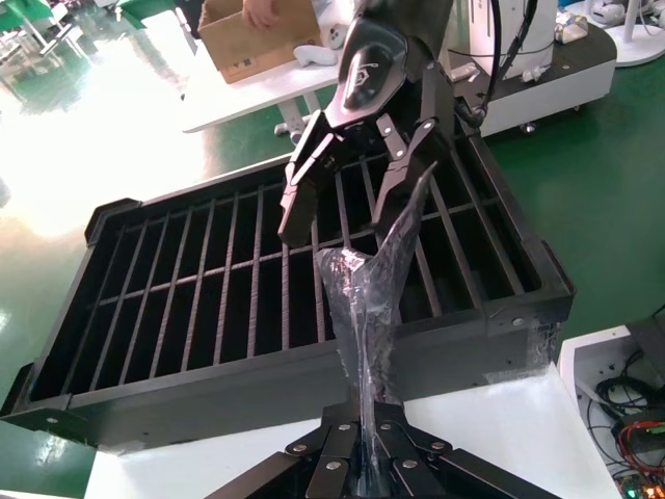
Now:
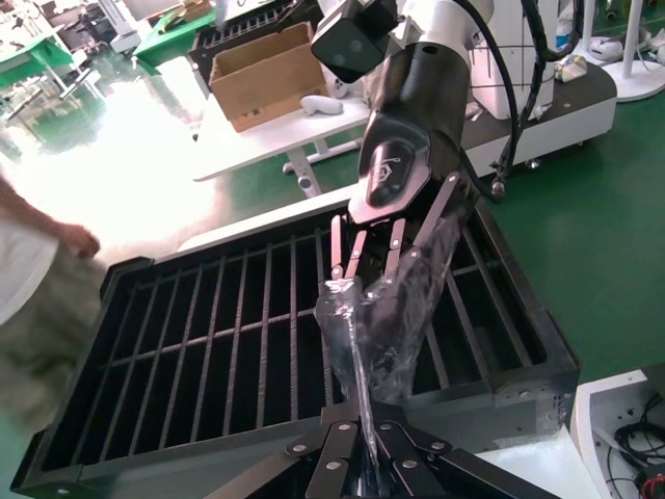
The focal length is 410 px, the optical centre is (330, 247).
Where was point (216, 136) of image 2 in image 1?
[206, 88]
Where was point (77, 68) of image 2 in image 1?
[57, 22]
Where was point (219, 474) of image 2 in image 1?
[210, 405]
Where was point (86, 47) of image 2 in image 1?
[67, 1]
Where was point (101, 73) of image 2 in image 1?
[83, 29]
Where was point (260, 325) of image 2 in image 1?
[251, 264]
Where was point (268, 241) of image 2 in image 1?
[259, 184]
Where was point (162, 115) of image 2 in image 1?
[149, 75]
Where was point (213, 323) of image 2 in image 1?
[203, 263]
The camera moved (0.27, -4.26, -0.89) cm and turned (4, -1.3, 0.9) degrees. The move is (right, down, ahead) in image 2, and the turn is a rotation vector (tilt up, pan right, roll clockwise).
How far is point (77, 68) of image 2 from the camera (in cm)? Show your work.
In image 1: (57, 22)
Lens distortion: small
Corrected for the turn = (57, 22) rotated by (-4, 1.3, -0.9) degrees = (76, 65)
Shift in y = 65 - 68 = -3 px, too small to triangulate
Estimated depth: about 582.6 cm
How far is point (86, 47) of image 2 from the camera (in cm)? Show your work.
In image 1: (67, 1)
Lens distortion: small
Corrected for the turn = (67, 1) rotated by (-4, 1.3, -0.9) degrees = (86, 45)
Shift in y = 45 - 47 = -2 px, too small to triangulate
Estimated depth: about 606.6 cm
